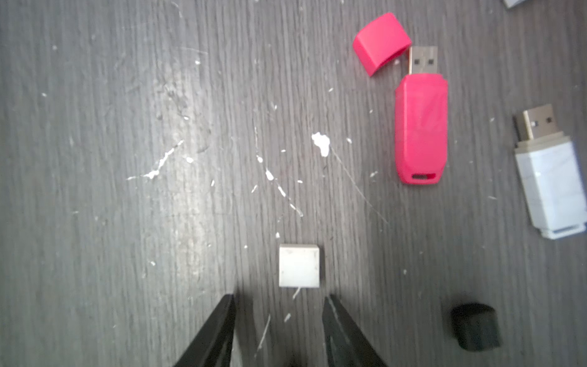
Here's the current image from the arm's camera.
What distance is there between the black cap located at (475, 326) and the small pale square cap located at (299, 269) in cm? Answer in a sentence.
Measured in 3D, the distance from the black cap located at (475, 326) to the small pale square cap located at (299, 269) is 7.8 cm.
What distance is there between the pink drive located at (420, 132) and the pink cap located at (381, 43) in cm? Answer in a sentence.
Measured in 3D, the distance from the pink drive located at (420, 132) to the pink cap located at (381, 43) is 3.9 cm.
What distance is there between the surface at (102, 294) and the surface at (514, 18) in cm? Answer in a sentence.
Measured in 3D, the distance from the surface at (102, 294) to the surface at (514, 18) is 22.6 cm.
What distance is there between the surface at (418, 208) and the surface at (500, 217) in cm? Answer in a sentence.
Measured in 3D, the distance from the surface at (418, 208) to the surface at (500, 217) is 3.7 cm.
What distance is there between the surface at (155, 141) and the surface at (145, 214) in cm? Answer in a sentence.
Measured in 3D, the distance from the surface at (155, 141) to the surface at (145, 214) is 3.3 cm.
